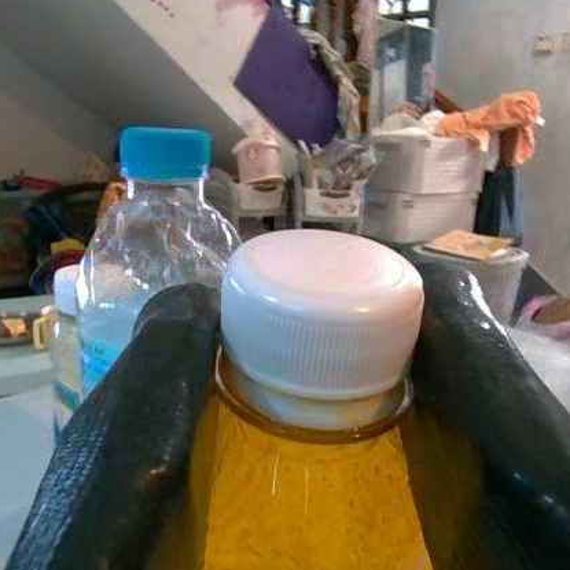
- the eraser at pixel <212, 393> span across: can't see any eraser
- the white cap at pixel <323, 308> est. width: 26 mm
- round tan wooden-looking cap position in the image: not in this picture
